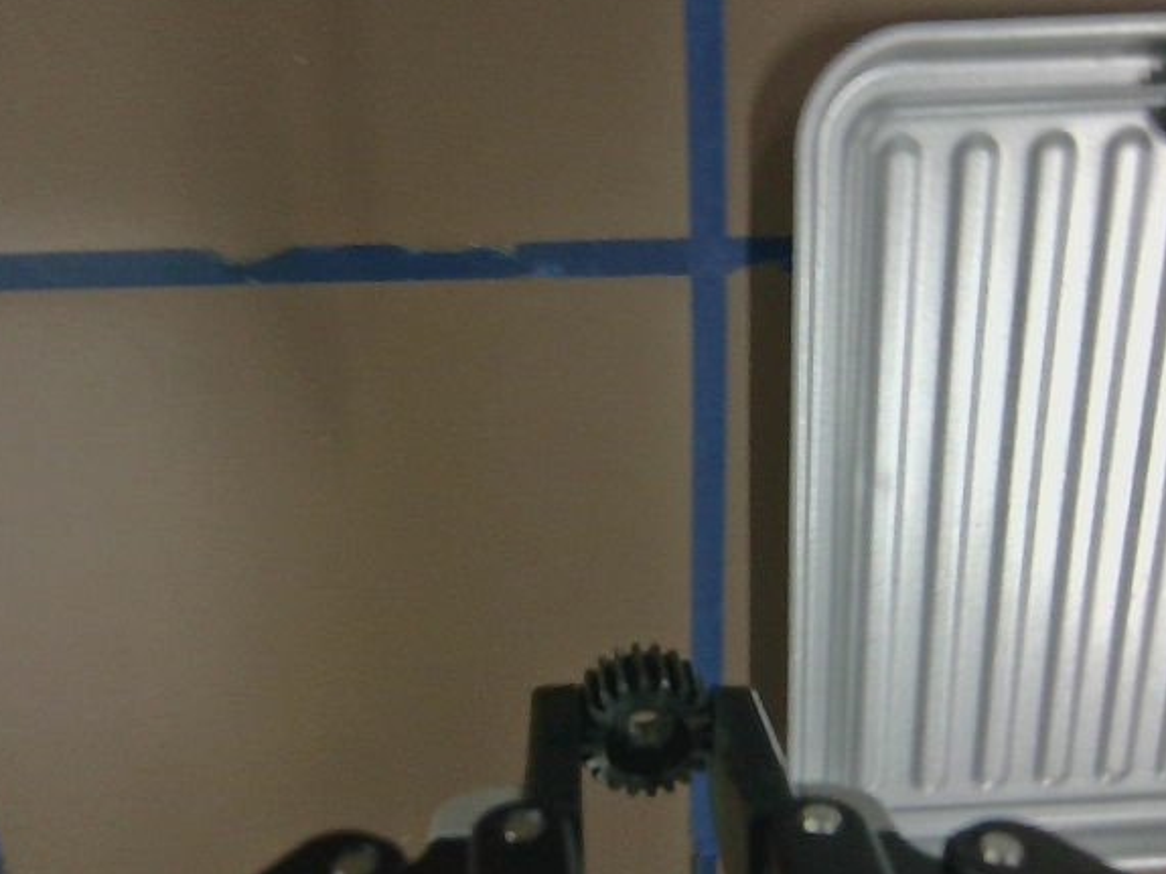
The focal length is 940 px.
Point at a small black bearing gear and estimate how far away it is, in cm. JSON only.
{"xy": [643, 696], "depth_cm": 14.9}
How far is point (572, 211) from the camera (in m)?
0.251
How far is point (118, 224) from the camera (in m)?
0.250
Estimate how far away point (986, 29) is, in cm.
22.9
